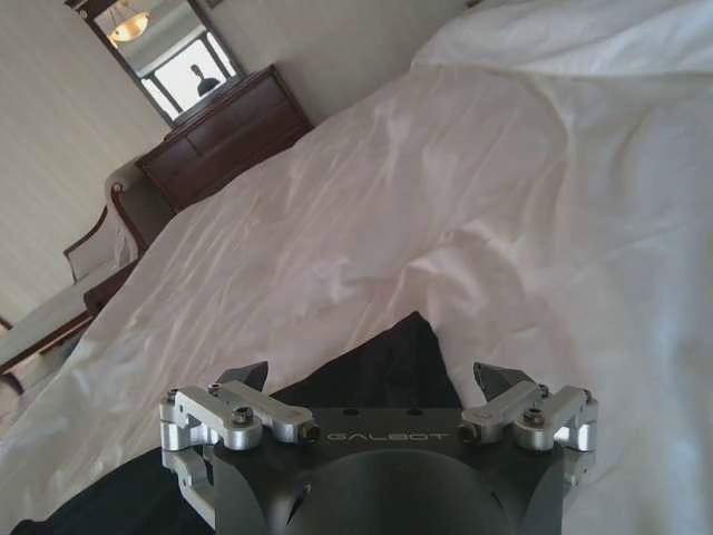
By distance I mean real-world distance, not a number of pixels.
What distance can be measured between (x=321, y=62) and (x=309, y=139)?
83.67 inches

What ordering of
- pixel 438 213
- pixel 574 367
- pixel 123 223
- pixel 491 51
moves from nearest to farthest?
pixel 574 367 → pixel 438 213 → pixel 491 51 → pixel 123 223

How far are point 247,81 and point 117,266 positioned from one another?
5.095 ft

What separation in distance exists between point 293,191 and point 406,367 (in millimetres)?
744

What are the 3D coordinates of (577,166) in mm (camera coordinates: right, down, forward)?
(239, -111, 458)

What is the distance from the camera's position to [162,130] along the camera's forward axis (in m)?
3.304

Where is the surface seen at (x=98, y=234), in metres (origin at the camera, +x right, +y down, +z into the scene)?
(-2.023, -0.293, 3.454)

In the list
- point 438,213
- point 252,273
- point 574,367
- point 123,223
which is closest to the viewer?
point 574,367

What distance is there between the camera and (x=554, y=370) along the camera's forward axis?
308 mm

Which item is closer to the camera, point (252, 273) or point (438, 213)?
point (438, 213)

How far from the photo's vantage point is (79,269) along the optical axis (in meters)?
3.556

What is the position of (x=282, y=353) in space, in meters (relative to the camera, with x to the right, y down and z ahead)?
(-0.081, 0.096, 0.508)

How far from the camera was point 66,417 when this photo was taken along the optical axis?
0.715 m

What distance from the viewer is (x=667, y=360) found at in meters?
0.267

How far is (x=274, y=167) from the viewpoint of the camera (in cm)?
138.8

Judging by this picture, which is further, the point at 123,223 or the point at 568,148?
the point at 123,223

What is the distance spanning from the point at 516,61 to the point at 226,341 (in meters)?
0.769

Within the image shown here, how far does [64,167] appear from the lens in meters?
3.324

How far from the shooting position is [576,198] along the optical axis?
1.374 ft

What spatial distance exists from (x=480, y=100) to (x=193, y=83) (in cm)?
294.8

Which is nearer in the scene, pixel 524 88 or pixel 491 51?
pixel 524 88

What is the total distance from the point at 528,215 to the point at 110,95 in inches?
139.68

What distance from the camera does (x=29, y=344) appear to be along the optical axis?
3142mm
